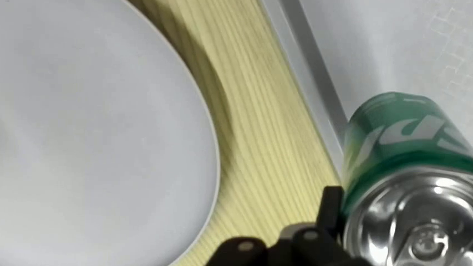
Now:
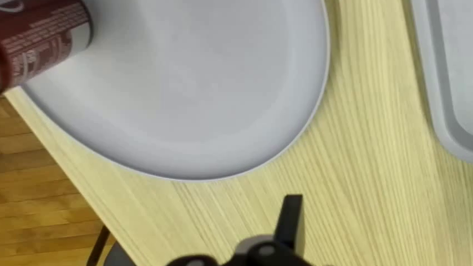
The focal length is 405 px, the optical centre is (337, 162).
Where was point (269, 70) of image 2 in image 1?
[156, 165]
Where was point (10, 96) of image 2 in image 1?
out of view
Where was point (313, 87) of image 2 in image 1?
[207, 177]
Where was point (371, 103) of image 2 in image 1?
[279, 184]
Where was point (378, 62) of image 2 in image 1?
[276, 141]
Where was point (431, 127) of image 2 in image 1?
hidden
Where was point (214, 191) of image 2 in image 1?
out of view
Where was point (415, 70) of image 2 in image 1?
[317, 144]
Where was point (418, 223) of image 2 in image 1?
out of view
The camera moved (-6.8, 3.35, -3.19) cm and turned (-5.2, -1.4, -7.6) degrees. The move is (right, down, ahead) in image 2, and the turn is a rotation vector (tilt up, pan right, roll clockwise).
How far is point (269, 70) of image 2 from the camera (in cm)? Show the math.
Same point in image 1: (156, 165)
Lens distortion: small
With the camera's turn undone = (156, 165) rotated by (5.2, 1.4, 7.6) degrees = (170, 105)
Shift in x = 170 - 269 = -99 px
Pixels from centre = 170 - 337 = -167 px
Depth = (focal length · move right - pixels from centre · move ahead) / shift = (405 · (-6.8) - (-167) · (-3.19)) / (-99) = (-2754 - 532.73) / (-99) = -3286.73 / (-99) = 33.2 cm
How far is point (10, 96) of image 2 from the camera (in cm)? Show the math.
Same point in image 1: out of view, so can't triangulate
Depth ≈ 35.9 cm
